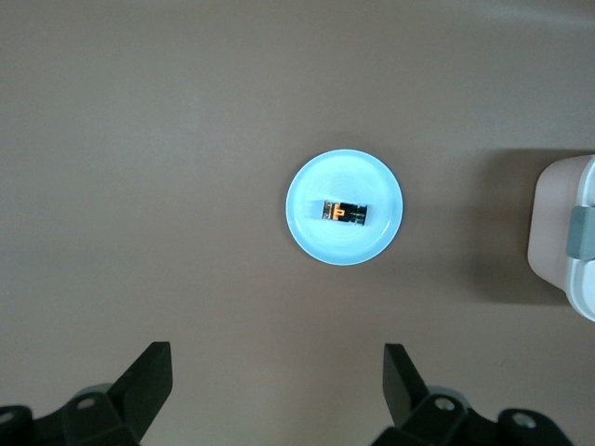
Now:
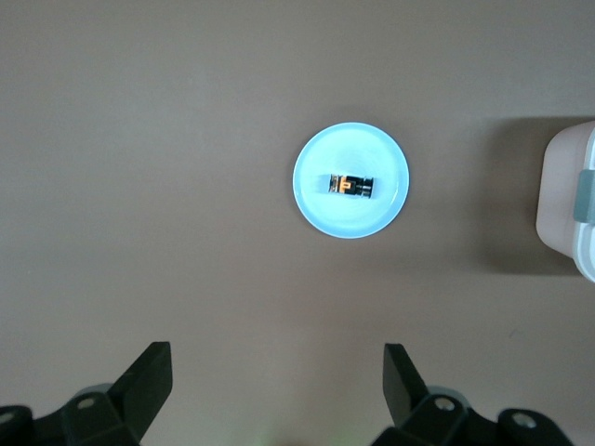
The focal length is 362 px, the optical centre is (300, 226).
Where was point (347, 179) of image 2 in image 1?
[340, 206]
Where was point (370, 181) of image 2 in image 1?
[364, 209]
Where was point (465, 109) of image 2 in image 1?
[459, 138]
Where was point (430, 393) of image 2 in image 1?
on the gripper
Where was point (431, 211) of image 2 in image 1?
[424, 239]
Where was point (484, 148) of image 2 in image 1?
[477, 177]
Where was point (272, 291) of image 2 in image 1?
[262, 316]
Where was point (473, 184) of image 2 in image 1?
[466, 213]
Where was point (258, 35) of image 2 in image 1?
[254, 59]
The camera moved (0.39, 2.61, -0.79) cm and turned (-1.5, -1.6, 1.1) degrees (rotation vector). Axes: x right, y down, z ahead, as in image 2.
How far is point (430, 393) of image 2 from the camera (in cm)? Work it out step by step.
Same point in image 1: it moves with the camera, so can't triangulate
Depth by eye: about 11.6 cm
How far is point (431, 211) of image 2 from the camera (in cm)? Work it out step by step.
Same point in image 1: (424, 239)
Lens distortion: small
Without the rotation = (424, 239) rotated by (1.5, 1.6, -1.1) degrees = (435, 227)
Shift in y = 227 - 211 = 16 px
Pixels from centre = 227 - 226 = 1 px
Depth = (focal length * move down - pixels from centre * move ahead) / shift = (362 * 2.61 - 1 * (-0.79)) / 16 = (944.82 - (-0.79)) / 16 = 945.61 / 16 = 59.1 cm
